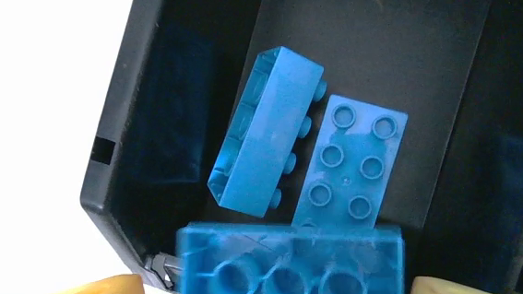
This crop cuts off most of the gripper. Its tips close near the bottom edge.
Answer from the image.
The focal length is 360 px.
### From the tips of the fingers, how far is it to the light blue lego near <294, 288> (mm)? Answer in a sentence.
From the end effector fingertips to the light blue lego near <294, 288> it is 7 mm.

